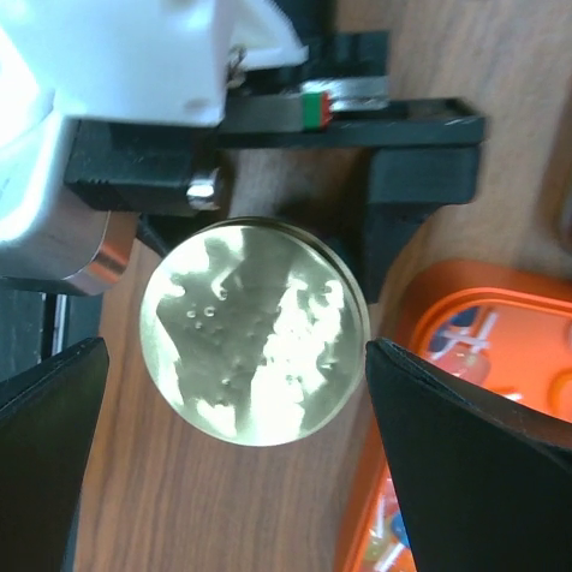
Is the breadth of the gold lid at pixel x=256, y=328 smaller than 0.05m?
nope
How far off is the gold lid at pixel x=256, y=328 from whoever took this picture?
166mm
